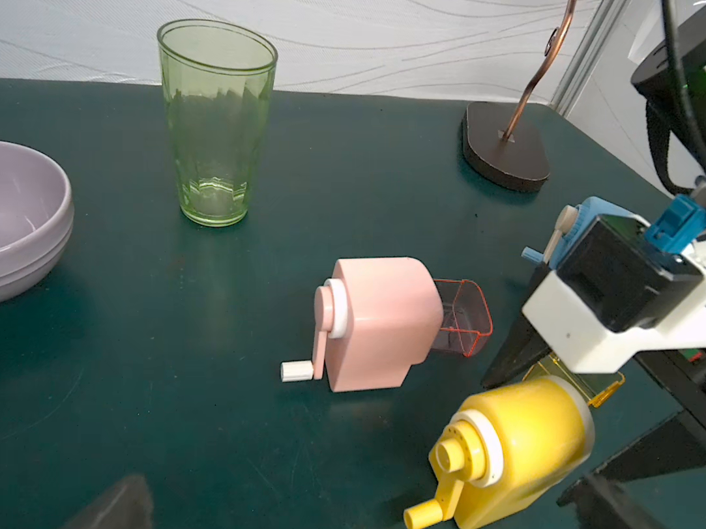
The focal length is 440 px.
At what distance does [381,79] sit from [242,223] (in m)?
0.383

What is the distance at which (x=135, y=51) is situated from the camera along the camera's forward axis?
0.504m

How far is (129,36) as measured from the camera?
49.2 cm

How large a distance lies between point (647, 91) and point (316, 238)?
10.89 inches

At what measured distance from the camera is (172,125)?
12.95 inches

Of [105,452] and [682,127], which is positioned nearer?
[682,127]

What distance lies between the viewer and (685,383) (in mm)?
190

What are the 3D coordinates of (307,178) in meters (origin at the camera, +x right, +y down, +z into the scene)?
(-0.048, -0.085, 0.464)

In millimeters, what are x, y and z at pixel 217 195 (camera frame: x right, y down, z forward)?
(-110, -53, 362)

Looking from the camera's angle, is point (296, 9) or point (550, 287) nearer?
point (550, 287)

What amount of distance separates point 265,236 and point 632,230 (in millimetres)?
289

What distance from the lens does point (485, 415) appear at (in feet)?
0.715

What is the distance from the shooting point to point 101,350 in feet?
0.920

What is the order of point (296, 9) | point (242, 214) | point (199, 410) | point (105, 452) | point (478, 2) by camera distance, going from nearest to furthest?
point (105, 452) → point (199, 410) → point (242, 214) → point (296, 9) → point (478, 2)

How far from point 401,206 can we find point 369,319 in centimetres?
23.8

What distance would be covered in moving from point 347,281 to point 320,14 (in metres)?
0.436

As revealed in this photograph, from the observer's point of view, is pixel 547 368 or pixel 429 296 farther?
pixel 429 296

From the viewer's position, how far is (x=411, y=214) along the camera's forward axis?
46.5 cm

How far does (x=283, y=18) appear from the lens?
0.549 meters

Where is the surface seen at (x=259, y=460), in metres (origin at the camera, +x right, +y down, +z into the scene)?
(-0.054, 0.105, 0.255)

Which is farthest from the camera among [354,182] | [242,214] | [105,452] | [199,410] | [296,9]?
[296,9]

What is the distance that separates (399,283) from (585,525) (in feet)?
0.622

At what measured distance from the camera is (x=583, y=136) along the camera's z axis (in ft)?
2.455
